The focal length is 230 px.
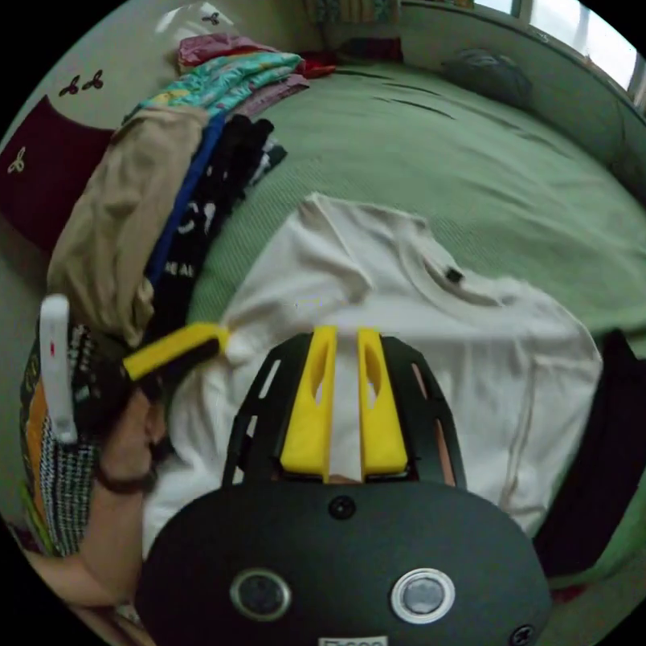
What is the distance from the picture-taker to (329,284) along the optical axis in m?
0.286

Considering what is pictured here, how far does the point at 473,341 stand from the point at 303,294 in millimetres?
218

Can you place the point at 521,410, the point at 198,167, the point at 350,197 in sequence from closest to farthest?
1. the point at 521,410
2. the point at 198,167
3. the point at 350,197

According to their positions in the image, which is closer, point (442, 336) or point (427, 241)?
point (442, 336)

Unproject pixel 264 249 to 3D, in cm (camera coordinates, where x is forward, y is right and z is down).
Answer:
(30.1, -8.2, -10.1)

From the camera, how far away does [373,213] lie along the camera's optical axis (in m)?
0.310

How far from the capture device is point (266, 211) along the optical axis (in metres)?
0.345

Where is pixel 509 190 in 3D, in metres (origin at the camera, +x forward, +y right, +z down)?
(0.301, 0.355, -0.272)

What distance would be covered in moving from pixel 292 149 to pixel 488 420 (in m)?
0.594

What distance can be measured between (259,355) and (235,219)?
0.782 ft

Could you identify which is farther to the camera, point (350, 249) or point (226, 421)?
point (350, 249)

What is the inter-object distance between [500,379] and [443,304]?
11.8 cm

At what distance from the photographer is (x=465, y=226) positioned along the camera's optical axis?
0.939ft

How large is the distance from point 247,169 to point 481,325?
0.417 m

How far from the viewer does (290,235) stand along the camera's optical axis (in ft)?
1.001

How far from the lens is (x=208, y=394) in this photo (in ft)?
0.902

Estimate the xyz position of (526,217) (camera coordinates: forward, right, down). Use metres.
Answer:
(0.275, 0.359, -0.202)

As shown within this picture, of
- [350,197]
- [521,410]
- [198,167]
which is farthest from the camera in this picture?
[350,197]

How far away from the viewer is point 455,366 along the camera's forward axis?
0.741 ft

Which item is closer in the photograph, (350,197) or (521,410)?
(521,410)

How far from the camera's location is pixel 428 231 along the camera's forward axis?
28.9cm

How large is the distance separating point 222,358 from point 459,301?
1.021 feet

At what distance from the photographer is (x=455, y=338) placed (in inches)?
9.05
